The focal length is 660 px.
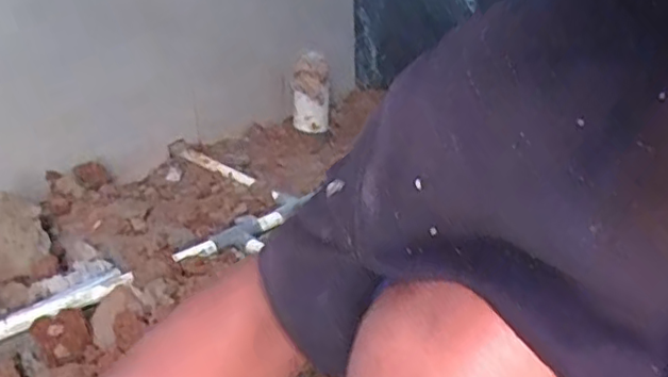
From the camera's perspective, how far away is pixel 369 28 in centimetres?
196.9

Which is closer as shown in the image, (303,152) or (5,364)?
(5,364)

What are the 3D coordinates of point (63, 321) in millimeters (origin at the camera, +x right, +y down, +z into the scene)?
(-388, 190, 947)

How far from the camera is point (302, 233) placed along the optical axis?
363 millimetres

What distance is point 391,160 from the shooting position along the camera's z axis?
269 mm

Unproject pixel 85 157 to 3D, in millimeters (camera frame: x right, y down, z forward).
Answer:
(-600, -76, 1599)

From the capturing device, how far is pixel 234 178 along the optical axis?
140.2 centimetres

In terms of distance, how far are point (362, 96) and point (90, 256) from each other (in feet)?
3.44

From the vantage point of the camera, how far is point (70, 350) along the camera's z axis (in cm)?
92.6

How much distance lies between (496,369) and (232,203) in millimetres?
1116

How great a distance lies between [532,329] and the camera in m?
0.22

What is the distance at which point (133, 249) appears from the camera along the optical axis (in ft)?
3.88

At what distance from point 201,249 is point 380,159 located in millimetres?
923

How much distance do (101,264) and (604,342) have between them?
3.347 feet

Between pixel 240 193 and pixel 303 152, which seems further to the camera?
pixel 303 152

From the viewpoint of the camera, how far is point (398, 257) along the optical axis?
0.26 meters

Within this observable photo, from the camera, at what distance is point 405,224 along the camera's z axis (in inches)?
10.36

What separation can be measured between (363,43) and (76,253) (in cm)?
110.3

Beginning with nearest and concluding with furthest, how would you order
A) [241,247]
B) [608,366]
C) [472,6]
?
[608,366] → [241,247] → [472,6]

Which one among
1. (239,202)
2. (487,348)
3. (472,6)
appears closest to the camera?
(487,348)

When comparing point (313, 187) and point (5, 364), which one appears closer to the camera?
point (5, 364)

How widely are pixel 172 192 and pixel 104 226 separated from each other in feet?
0.83

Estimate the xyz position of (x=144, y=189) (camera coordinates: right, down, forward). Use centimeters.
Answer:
(-42.2, 0.1, 147.1)
